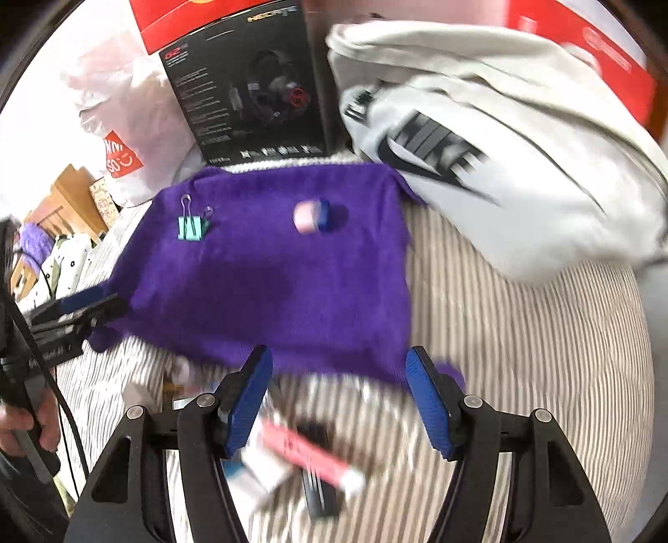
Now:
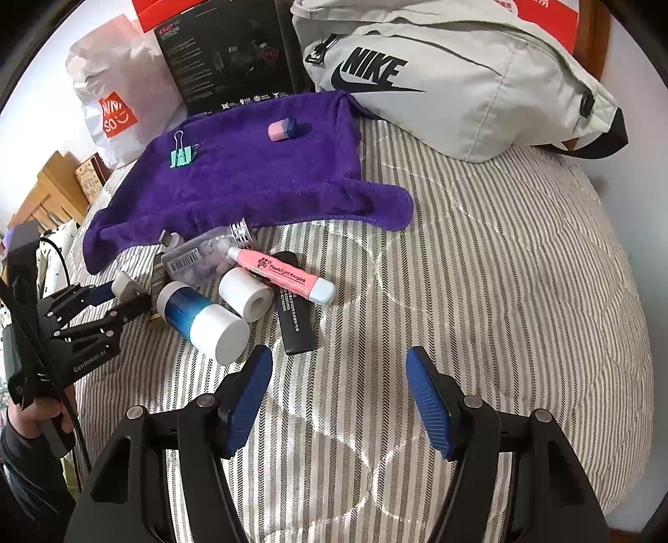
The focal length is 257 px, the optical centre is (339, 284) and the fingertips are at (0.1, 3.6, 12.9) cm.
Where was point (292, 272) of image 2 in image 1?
[321, 458]
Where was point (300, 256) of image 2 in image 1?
[329, 423]
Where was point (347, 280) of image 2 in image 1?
[377, 457]
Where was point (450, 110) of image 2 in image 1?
[528, 236]
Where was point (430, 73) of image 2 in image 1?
[514, 182]
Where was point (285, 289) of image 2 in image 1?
[312, 473]
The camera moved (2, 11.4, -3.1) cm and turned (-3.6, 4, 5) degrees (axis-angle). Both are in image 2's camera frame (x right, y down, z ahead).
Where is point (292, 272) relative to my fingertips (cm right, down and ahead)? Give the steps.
In image 1: (321, 458)
Lens distortion: too large to triangulate
Estimated depth ≈ 17.4 cm
Right of the camera = (x - centre x) · depth / focal length = (292 - 339) · 17.4 / 257 = -3.2 cm
Down from the camera = (y - centre y) · depth / focal length = (272 - 284) · 17.4 / 257 = -0.8 cm
Offset = (right, down, depth) - fingertips = (-3.2, -0.8, 17.4) - (0.1, 3.6, 12.9) = (-3.3, -4.4, 4.5) cm
Between the fingers? no
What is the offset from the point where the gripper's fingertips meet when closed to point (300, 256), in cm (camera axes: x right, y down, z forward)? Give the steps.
In image 1: (329, 423)
Lens distortion: too large to triangulate
Estimated depth ≈ 20.6 cm
Right of the camera = (x - centre x) · depth / focal length = (300 - 339) · 20.6 / 257 = -3.1 cm
Down from the camera = (y - centre y) · depth / focal length = (256 - 284) · 20.6 / 257 = -2.2 cm
Offset = (right, down, depth) - fingertips = (-3.1, -2.2, 20.6) - (0.1, 3.6, 12.9) = (-3.2, -5.8, 7.7) cm
Between the fingers? no
